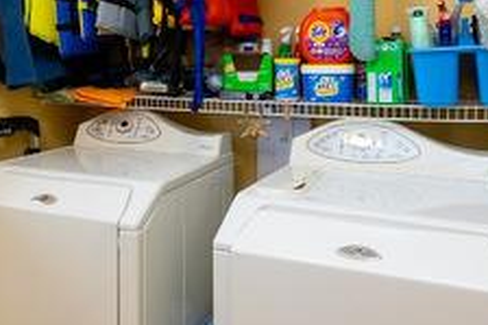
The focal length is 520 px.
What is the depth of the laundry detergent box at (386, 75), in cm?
168.6
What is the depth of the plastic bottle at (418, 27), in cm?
165.4
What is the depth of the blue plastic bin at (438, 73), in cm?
159.4
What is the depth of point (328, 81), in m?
1.770
